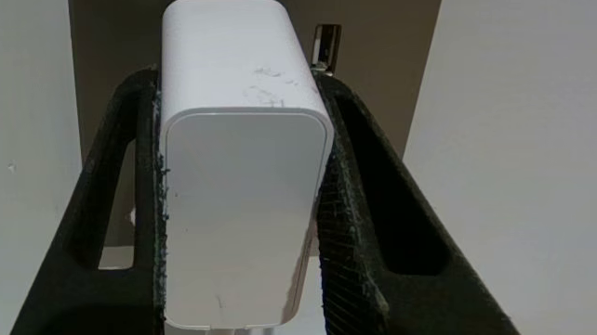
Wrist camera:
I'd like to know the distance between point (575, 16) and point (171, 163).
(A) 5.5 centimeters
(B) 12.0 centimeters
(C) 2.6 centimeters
B
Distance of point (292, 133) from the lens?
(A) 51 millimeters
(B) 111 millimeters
B
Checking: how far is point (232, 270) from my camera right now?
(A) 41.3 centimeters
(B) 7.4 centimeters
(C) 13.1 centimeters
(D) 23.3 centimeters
C
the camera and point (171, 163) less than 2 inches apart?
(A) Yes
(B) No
B
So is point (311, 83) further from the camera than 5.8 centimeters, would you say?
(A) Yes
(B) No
A
